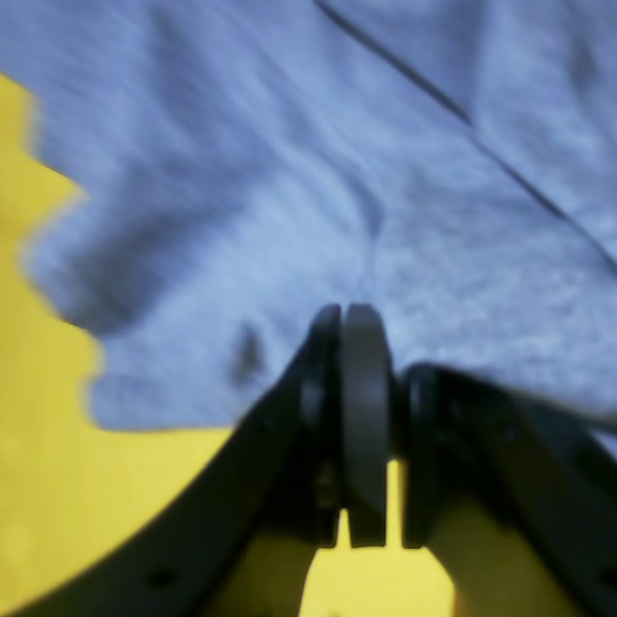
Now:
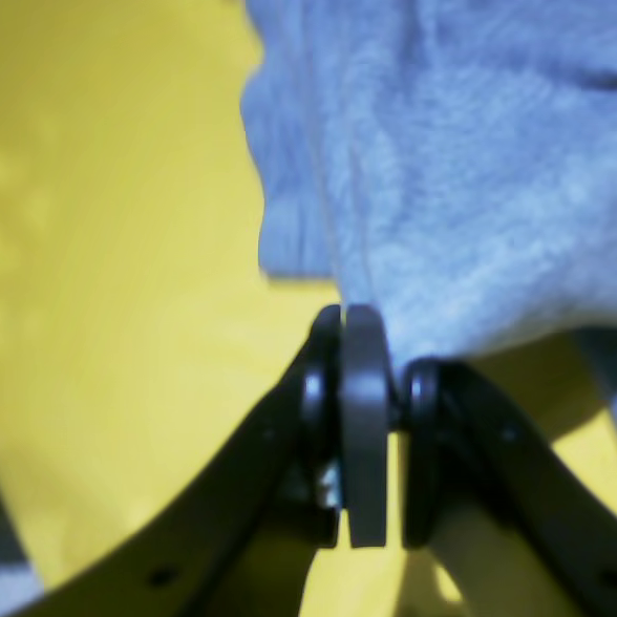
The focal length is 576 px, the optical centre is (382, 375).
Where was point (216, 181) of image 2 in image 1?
[144, 488]
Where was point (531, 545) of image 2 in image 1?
on the gripper
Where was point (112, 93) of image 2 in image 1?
[31, 392]
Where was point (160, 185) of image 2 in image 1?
[90, 498]
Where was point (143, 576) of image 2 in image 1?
on the gripper
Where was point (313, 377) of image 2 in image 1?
on the gripper
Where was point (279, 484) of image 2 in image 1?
on the gripper
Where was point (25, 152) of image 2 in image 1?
out of view
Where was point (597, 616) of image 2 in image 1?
on the gripper
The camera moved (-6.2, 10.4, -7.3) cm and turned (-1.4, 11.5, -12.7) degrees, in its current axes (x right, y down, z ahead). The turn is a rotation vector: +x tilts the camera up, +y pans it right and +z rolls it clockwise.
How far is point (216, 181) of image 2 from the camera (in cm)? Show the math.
Same point in image 1: (144, 488)
Lens distortion: small
Corrected for the turn = (144, 488) rotated by (1.4, -11.5, 12.7) degrees = (-24, 411)
Disparity in x = -24 − 216 = -240 px
Pixels from centre = -24 − 382 = -406 px
Depth = (focal length × move right − pixels from centre × move ahead) ÷ disparity = (576 × (-6.2) − (-406) × (-7.3)) ÷ (-240) = (-3571.2 − 2963.8) ÷ (-240) = -6535 ÷ (-240) = 27.2 cm
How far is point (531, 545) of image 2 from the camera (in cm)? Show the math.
Same point in image 1: it moves with the camera, so can't triangulate
Estimated depth ≈ 6.5 cm
